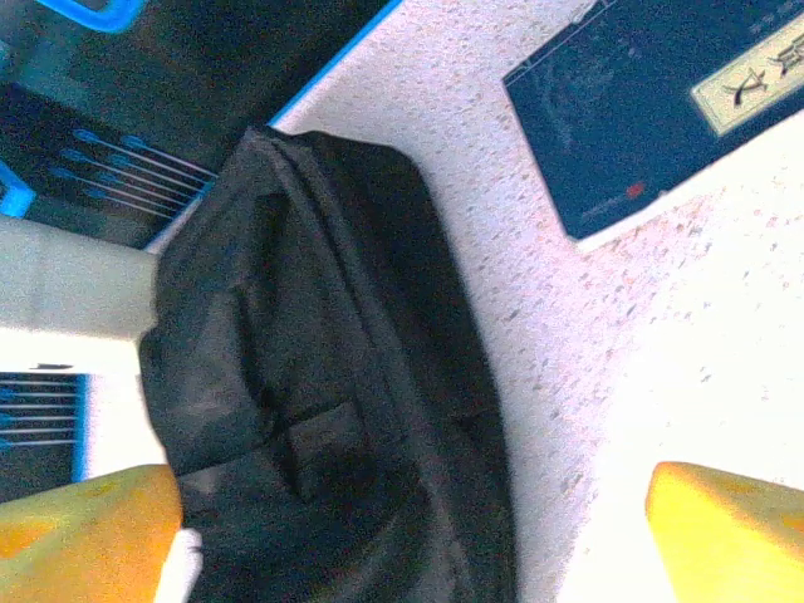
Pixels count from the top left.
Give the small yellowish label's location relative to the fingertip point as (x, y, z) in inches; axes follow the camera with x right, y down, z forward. (6.1, -5.3, 4.5)
